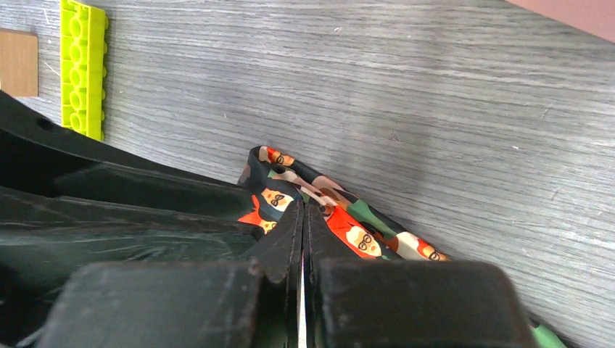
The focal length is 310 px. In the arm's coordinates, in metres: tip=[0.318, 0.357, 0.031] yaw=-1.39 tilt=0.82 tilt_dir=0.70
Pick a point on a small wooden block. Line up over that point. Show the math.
Small wooden block: pixel (18, 41)
Where the gripper would land: (302, 210)
Gap right in the picture: about -0.242 m
Gap up in the picture: about 0.098 m
Picture right, in the arm's axes = (cos(yaw), sin(yaw)) = (cos(-1.39), sin(-1.39)) = (0.180, -0.984)
Picture up, in the arm's axes = (-sin(yaw), cos(yaw)) = (0.984, 0.180)
Move = gap right * picture right + gap up * picture up = -0.242 * (0.180, -0.984) + 0.098 * (0.984, 0.180) = (0.053, 0.256) m
Target = tip + move = (0.318, 0.357) + (0.053, 0.256) = (0.371, 0.613) m
Distance to move = sqrt(0.053^2 + 0.256^2) = 0.261 m
Already lined up (within 0.02 m)? 0.261 >= 0.02, so no
